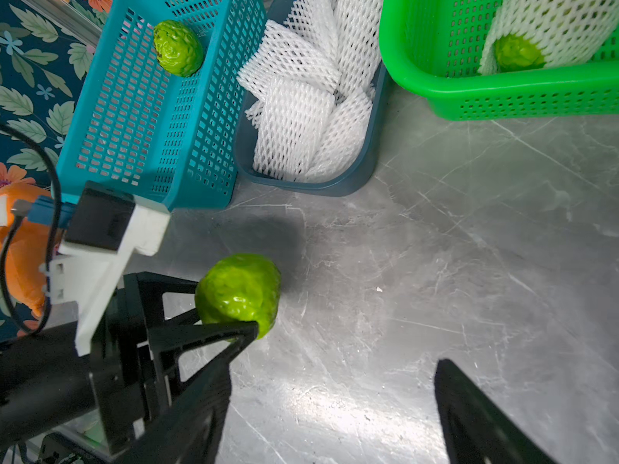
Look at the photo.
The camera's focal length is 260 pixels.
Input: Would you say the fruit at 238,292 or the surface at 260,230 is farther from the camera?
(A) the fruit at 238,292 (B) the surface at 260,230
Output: (B)
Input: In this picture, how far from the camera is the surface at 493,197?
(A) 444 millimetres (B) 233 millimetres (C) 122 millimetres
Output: (B)
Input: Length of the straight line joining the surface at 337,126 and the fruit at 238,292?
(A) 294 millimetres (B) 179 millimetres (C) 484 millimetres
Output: (B)
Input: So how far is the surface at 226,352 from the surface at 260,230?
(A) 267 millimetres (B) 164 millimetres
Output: (B)
